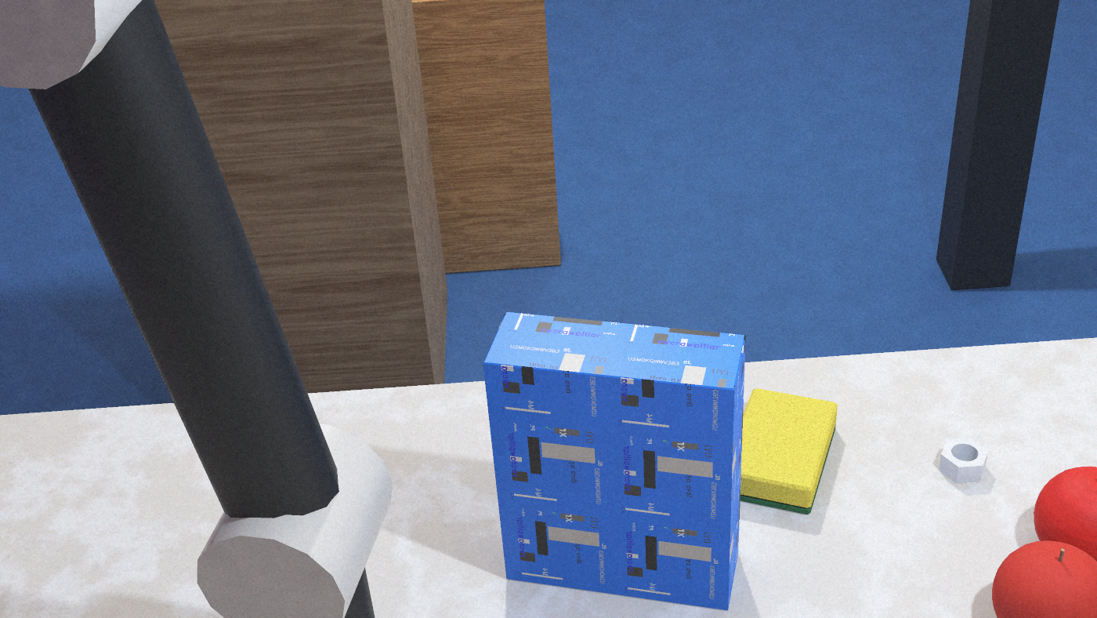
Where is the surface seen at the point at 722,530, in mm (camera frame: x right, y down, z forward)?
(118, 150, 923)

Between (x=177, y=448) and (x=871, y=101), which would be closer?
(x=177, y=448)

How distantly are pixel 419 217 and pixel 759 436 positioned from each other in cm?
97.5

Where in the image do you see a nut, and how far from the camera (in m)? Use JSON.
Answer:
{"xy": [966, 453], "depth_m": 1.075}

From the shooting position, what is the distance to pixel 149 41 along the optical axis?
624 millimetres

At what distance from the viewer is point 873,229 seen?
2.484 metres

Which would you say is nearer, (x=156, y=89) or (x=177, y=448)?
(x=156, y=89)

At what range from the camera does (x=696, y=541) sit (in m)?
0.935

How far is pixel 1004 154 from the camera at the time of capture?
85.09 inches

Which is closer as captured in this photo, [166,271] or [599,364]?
[166,271]

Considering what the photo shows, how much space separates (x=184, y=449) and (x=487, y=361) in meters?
0.381

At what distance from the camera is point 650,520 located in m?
0.933

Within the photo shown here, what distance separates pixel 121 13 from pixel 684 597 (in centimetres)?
57.7

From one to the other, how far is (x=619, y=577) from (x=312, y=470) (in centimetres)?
29.9

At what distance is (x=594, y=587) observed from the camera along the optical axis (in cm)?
98.6

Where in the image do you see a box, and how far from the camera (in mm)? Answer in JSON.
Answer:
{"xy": [617, 456], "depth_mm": 905}

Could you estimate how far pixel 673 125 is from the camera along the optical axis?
2.846 metres

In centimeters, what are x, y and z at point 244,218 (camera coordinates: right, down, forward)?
(-40.7, -12.1, 182.5)

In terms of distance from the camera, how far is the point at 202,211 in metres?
0.665
